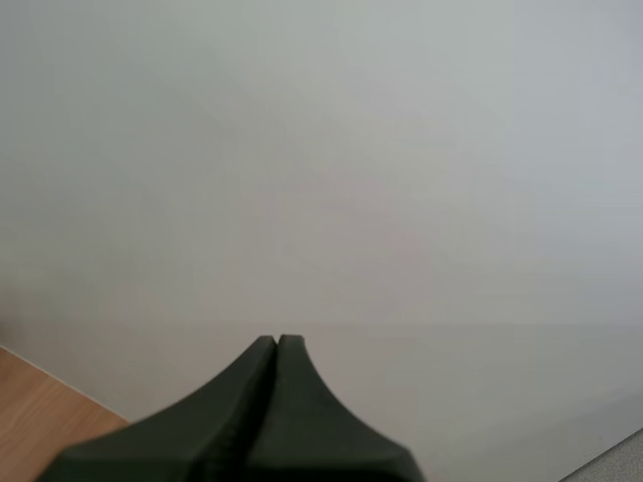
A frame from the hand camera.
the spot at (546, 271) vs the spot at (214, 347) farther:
The spot at (214, 347).
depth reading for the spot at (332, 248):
42.4 cm.
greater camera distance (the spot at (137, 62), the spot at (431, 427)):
The spot at (431, 427).
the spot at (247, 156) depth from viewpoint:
39.9 cm.
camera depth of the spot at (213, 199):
42.5 cm.
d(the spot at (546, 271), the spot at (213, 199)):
35.6 cm.
